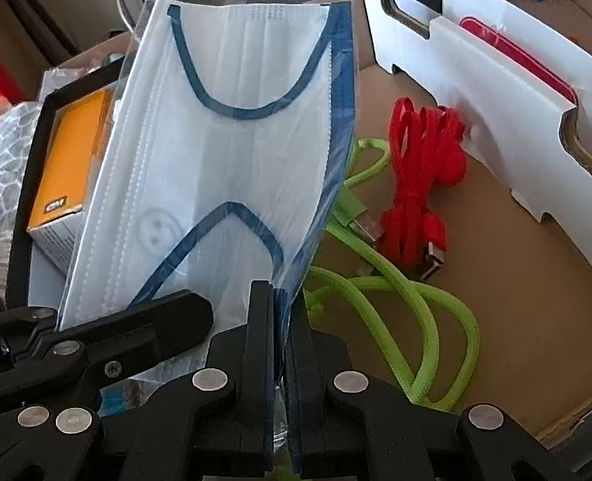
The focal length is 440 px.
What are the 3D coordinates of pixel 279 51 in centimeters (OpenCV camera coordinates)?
(-0.6, -8.0, 17.3)

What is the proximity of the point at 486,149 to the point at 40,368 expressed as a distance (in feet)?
0.653

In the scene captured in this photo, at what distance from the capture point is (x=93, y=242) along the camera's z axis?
0.123 meters

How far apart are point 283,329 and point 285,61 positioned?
0.116 metres

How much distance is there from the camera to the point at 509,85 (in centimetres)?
15.1

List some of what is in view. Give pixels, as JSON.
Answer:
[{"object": "green cable", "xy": [393, 312]}, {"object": "red cable", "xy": [422, 178]}]

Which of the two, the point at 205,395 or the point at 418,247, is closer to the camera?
the point at 205,395

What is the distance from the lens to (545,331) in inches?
5.81

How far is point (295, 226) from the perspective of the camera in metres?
0.146

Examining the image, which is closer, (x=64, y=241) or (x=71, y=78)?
(x=64, y=241)

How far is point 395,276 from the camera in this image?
15.3 cm

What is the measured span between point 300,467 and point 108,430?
36mm

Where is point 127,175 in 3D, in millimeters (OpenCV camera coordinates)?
(-55, -21, 135)

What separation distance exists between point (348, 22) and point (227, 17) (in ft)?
0.181

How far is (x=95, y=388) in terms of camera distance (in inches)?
3.74

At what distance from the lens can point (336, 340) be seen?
10.5cm

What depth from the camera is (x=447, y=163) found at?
18.4cm

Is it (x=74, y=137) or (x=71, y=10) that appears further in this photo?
(x=71, y=10)
